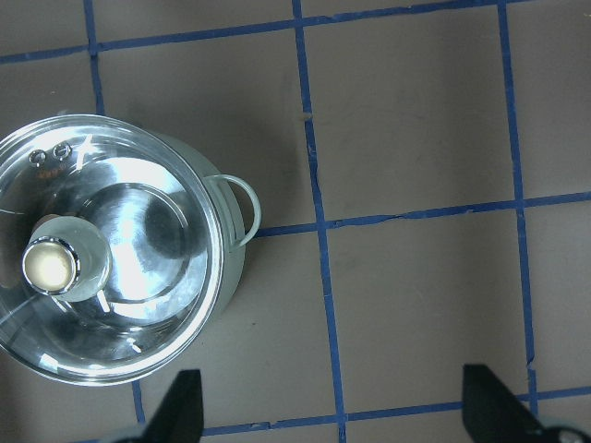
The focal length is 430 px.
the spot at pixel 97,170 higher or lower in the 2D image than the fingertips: higher
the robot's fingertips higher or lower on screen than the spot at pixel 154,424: higher
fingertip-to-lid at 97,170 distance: 0.378 m
